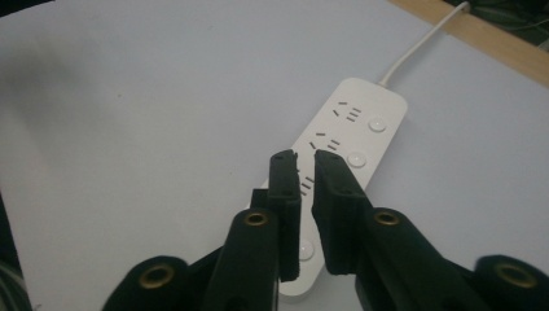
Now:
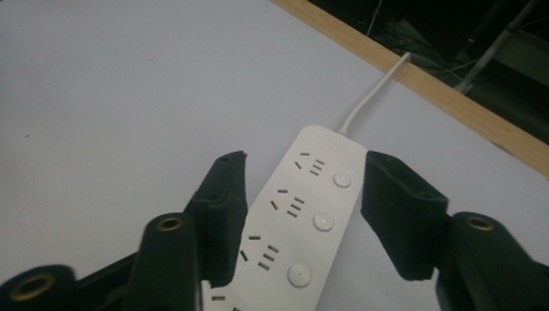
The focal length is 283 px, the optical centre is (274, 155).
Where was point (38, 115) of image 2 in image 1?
[123, 80]
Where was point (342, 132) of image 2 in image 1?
[381, 84]
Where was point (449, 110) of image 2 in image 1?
[509, 61]
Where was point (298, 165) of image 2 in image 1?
[336, 112]
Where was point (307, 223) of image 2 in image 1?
hidden
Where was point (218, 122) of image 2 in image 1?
[266, 80]
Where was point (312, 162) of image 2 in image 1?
[349, 110]
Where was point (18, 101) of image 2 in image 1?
[109, 70]
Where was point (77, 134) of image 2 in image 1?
[152, 93]
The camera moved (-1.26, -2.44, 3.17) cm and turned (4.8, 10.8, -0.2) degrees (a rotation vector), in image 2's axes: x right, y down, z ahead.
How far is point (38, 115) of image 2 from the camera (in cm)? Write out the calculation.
In image 1: (123, 80)
Lens distortion: small
Corrected for the turn = (123, 80) rotated by (-4.8, -10.8, 0.2) degrees = (50, 96)
Shift in y = 96 - 115 = -19 px
Pixels from centre = 96 - 155 = -59 px
Depth = (focal length × move down - pixels from centre × move ahead) / shift = (283 × (-2.44) - (-59) × 3.17) / (-19) = (-690.52 - (-187.03)) / (-19) = -503.49 / (-19) = 26.5 cm
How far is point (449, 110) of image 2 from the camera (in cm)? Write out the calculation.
In image 1: (509, 61)
Lens distortion: small
Corrected for the turn = (509, 61) rotated by (-4.8, -10.8, 0.2) degrees = (427, 97)
Shift in x = 427 - 449 = -22 px
Pixels from centre = 427 - 274 = 153 px
Depth = (focal length × move right - pixels from centre × move ahead) / shift = (283 × (-1.26) - 153 × 3.17) / (-22) = (-356.58 - 485.01) / (-22) = -841.59 / (-22) = 38.3 cm
